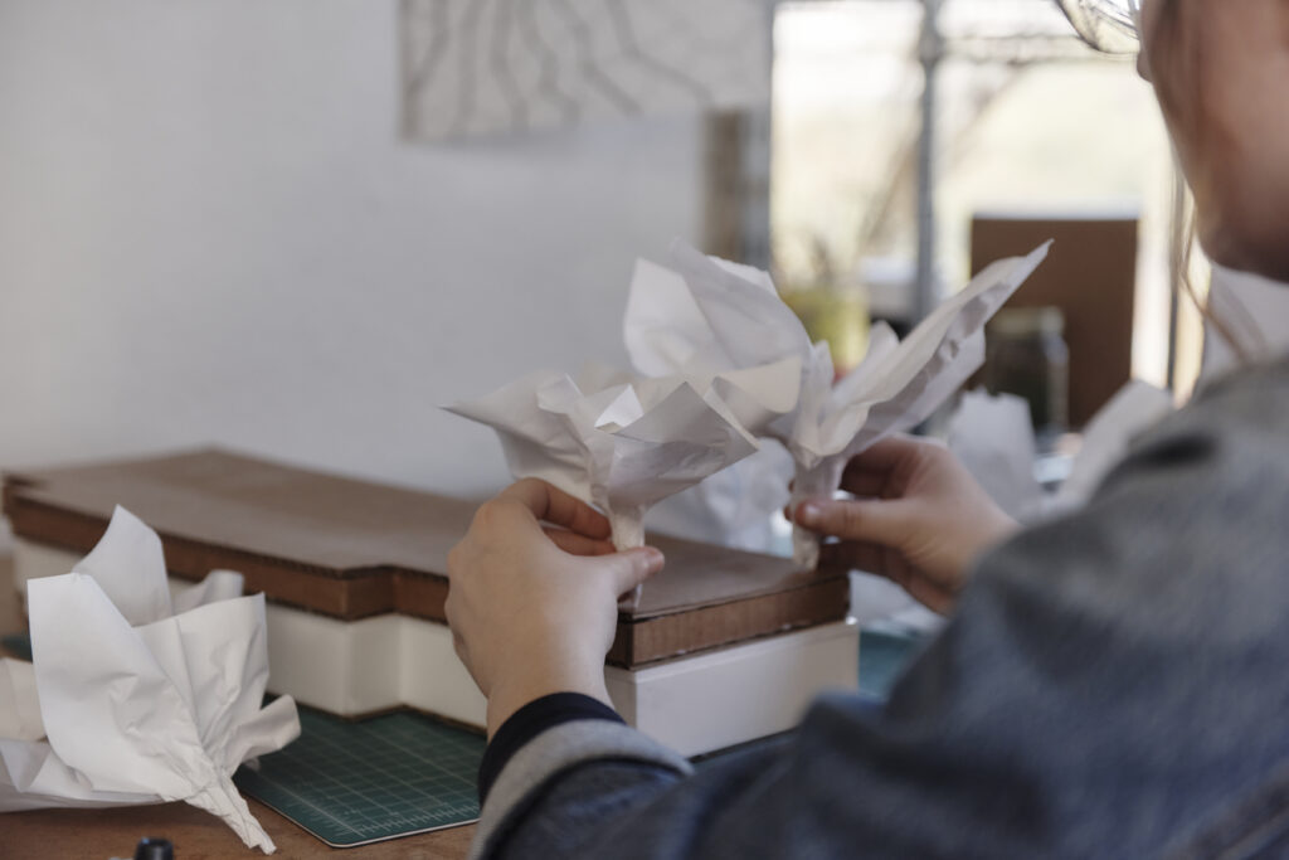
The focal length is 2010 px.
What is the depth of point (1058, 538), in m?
0.858
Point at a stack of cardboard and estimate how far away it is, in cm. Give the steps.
Location: (397, 592)
Opposite edges: (4, 501), (855, 683)
Apparent size = sqrt((855 - 4)**2 + (683 - 501)**2) = 870 px
True size ~ 60.5 cm
Depth = focal length * true size / apparent size = 2010 * 60.5 / 870 = 139.8 cm
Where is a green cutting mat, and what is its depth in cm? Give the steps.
Location: (370, 777)
Opposite edges: (233, 781), (476, 772)
Apparent size = sqrt((476 - 233)**2 + (781 - 772)**2) = 243 px
True size ~ 15.6 cm
Depth = focal length * true size / apparent size = 2010 * 15.6 / 243 = 129.0 cm
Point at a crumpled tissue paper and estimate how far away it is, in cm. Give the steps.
Location: (771, 335)
Opposite edges: (624, 328), (964, 378)
Apparent size = sqrt((964 - 624)**2 + (378 - 328)**2) = 344 px
True size ~ 23.4 cm
Depth = focal length * true size / apparent size = 2010 * 23.4 / 344 = 136.7 cm
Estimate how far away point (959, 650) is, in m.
0.851
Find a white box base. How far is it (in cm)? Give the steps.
Location: (446, 686)
Opposite edges: (20, 589), (852, 686)
Apparent size = sqrt((852 - 20)**2 + (686 - 589)**2) = 838 px
True size ~ 57.4 cm
Depth = focal length * true size / apparent size = 2010 * 57.4 / 838 = 137.7 cm
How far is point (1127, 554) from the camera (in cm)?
84.1
